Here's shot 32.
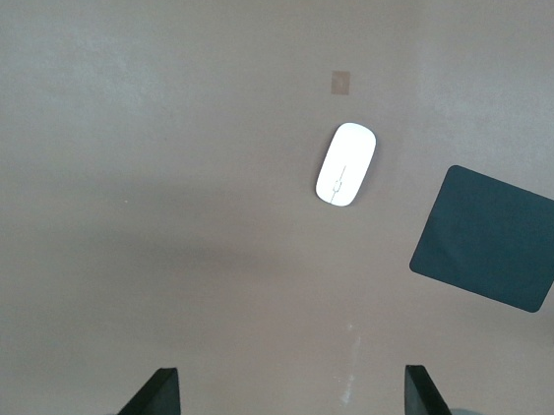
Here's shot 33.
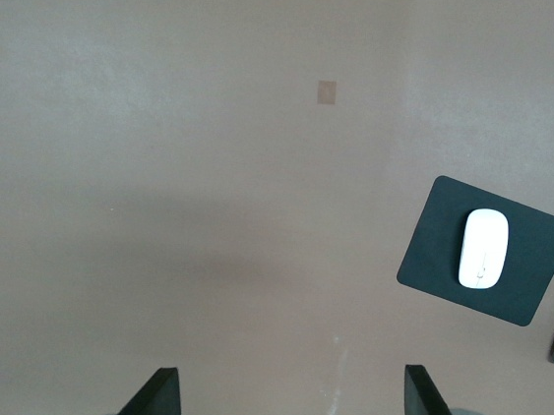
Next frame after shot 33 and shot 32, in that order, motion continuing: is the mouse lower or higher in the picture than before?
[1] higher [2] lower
1
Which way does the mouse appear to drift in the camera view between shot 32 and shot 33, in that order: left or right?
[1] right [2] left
1
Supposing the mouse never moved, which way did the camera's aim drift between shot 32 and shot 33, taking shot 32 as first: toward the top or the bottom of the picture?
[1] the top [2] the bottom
1
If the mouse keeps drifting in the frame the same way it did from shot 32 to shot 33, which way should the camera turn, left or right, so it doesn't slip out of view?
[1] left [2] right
2
